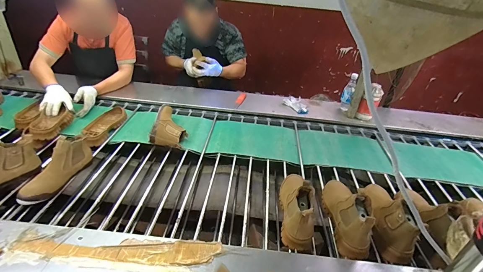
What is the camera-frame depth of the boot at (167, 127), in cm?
120.4
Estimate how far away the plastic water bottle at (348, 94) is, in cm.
152.0
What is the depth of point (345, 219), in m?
0.810
